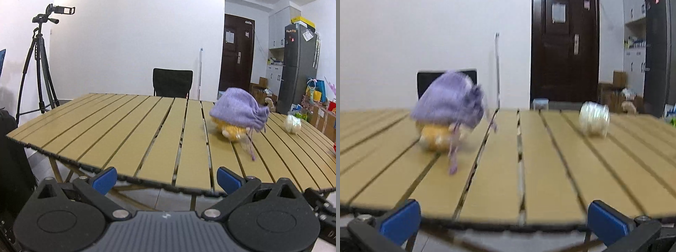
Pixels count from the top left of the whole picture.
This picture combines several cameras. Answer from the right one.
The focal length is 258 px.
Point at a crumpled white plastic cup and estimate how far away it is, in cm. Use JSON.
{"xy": [594, 119], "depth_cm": 45.3}
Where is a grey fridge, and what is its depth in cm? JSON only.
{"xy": [672, 40], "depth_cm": 209.6}
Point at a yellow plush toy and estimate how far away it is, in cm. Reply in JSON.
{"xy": [435, 138], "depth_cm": 34.9}
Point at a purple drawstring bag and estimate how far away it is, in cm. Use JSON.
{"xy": [449, 100], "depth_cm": 34.3}
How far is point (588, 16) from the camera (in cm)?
371.0
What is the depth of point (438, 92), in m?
0.36
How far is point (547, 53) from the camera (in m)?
3.93
